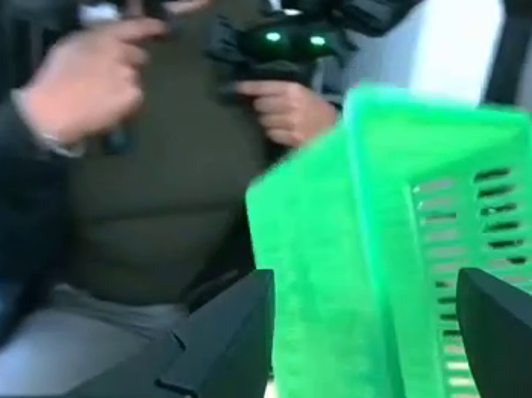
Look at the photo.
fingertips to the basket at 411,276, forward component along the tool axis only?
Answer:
Approximately 8.1 cm.
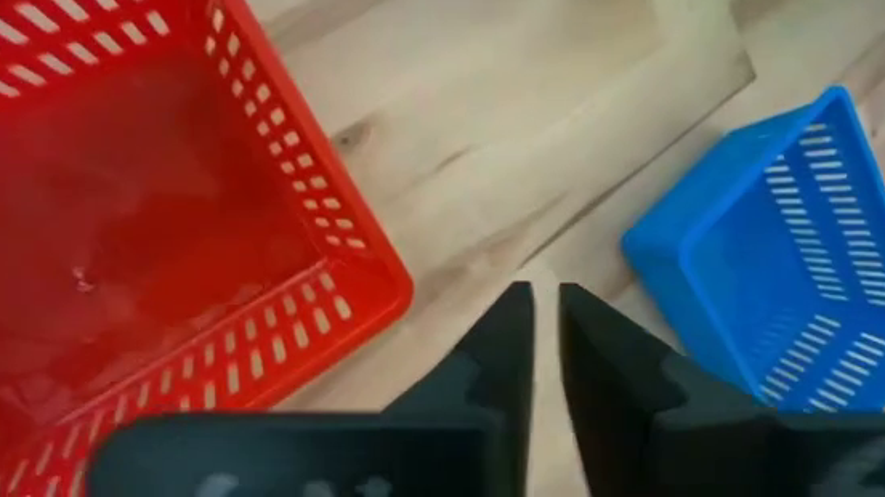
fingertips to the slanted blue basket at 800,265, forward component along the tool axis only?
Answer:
Approximately 17.7 cm.
